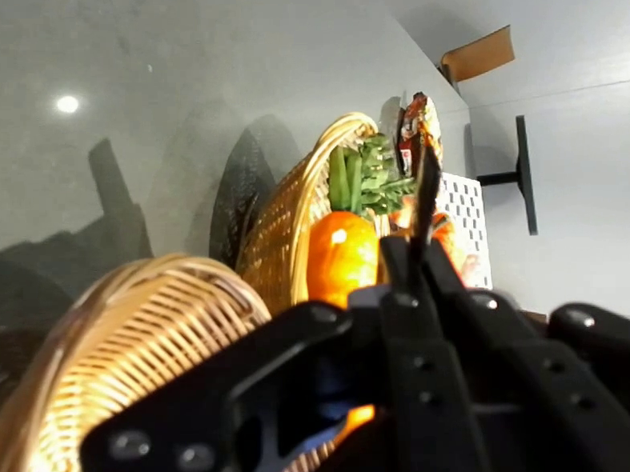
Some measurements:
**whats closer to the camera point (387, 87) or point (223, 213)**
Comparing point (387, 87) with point (223, 213), the nearer to the camera is point (223, 213).

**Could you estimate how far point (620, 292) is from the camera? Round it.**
The scene depth at point (620, 292) is 2.97 m.

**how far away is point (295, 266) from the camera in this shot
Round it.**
The scene depth at point (295, 266) is 0.26 m.

